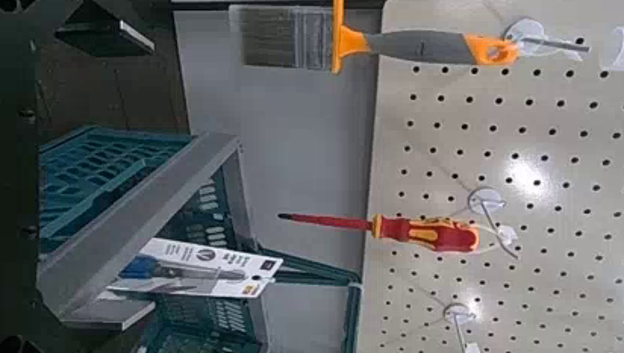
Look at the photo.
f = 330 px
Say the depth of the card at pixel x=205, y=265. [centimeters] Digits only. 30.6
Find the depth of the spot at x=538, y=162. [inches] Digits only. 13.8
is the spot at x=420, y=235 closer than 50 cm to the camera Yes
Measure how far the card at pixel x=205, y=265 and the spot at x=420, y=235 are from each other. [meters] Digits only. 0.206
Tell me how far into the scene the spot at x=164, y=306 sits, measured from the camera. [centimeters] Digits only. 42.6
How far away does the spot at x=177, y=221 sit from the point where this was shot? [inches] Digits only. 13.4
